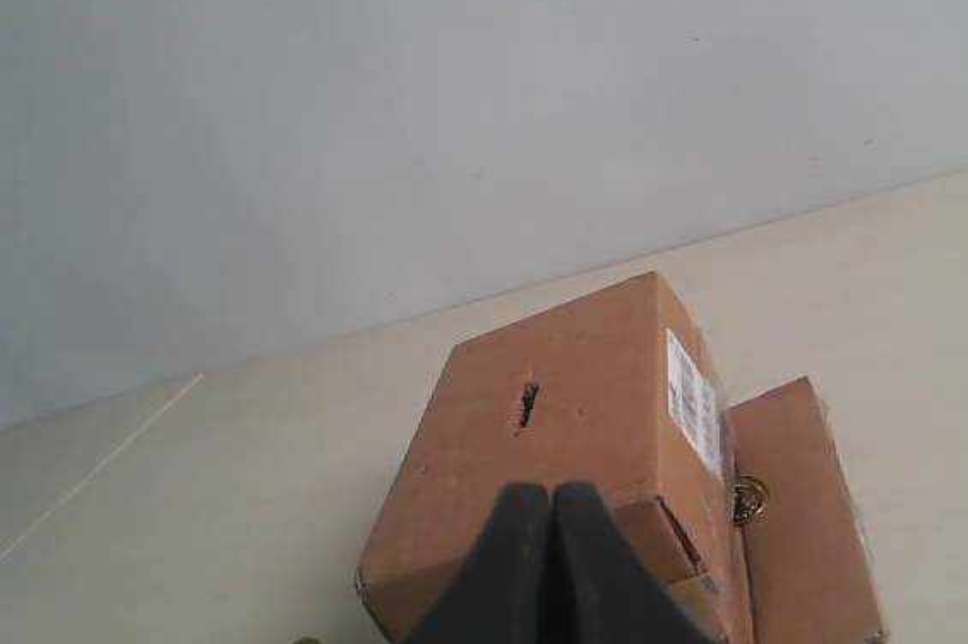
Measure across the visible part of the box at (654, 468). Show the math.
Physical size ~ 20.6 cm
Endpoints: (412, 443), (843, 489)
Size in pixels = sqrt((843 - 412)**2 + (489 - 443)**2) = 433 px
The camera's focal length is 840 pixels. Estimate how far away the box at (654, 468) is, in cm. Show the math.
Depth = focal length * physical size / size in pixels = 840 * 20.6 / 433 = 40.0 cm
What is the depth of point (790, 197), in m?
0.66
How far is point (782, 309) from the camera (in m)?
0.56
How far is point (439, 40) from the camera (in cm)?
66.2
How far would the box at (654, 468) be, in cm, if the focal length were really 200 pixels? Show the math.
Depth = focal length * physical size / size in pixels = 200 * 20.6 / 433 = 9.5 cm
